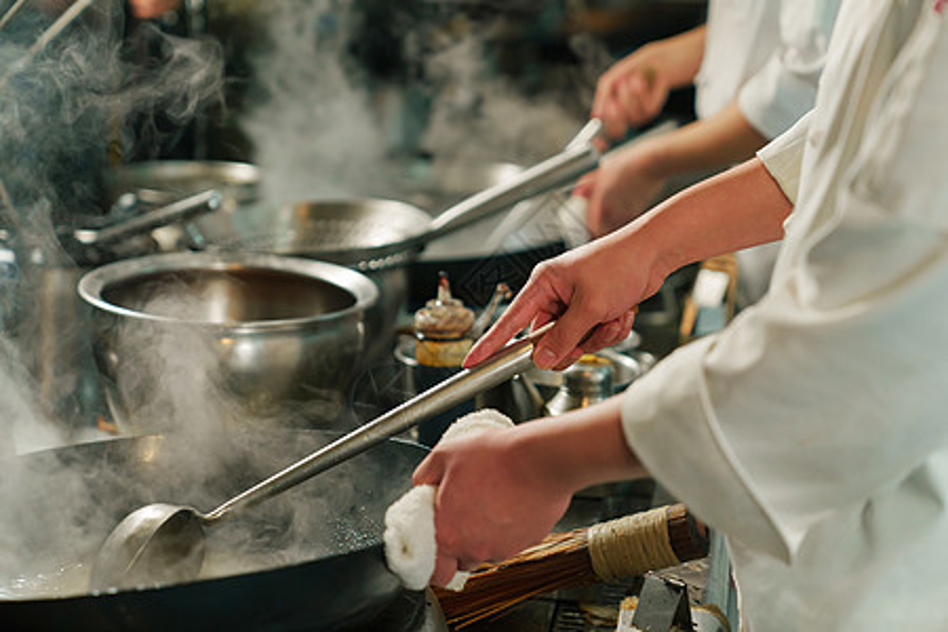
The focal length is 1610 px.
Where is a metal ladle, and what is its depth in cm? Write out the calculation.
Pixel: (184, 527)
Opposite edges: (91, 582), (550, 325)
Span in the image = √((550 − 91)² + (582 − 325)²) = 526 px
Real span ≈ 43.7 cm
Depth = focal length × real span / span in the image = 1610 × 43.7 / 526 = 133.8 cm
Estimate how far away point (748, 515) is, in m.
1.14
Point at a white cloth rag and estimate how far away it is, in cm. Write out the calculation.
Pixel: (420, 515)
Opposite edges: (399, 576), (477, 411)
Span in the image = √((477 − 399)² + (576 − 411)²) = 183 px
Real span ≈ 13.3 cm
Depth = focal length × real span / span in the image = 1610 × 13.3 / 183 = 117.0 cm
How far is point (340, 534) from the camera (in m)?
1.43
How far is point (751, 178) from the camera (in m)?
1.45
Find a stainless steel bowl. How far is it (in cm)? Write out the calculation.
Pixel: (226, 338)
Opposite edges: (93, 340), (363, 336)
Span in the image = √((363 − 93)² + (340 − 336)²) = 270 px
Real span ≈ 26.1 cm
Depth = focal length × real span / span in the image = 1610 × 26.1 / 270 = 155.6 cm
